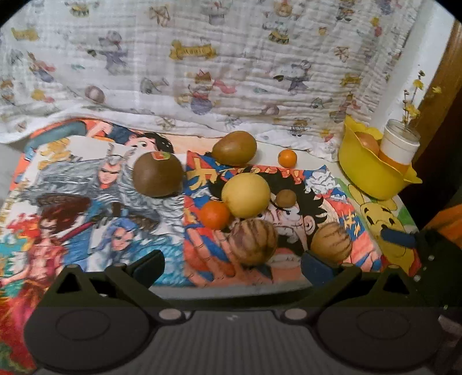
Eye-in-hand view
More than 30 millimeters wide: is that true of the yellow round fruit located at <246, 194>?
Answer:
yep
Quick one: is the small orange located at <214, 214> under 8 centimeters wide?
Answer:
yep
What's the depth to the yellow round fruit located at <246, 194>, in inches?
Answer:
9.4 inches
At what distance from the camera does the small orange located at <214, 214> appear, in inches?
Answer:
9.2 inches
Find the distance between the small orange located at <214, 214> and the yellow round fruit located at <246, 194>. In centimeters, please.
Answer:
4.2 centimeters
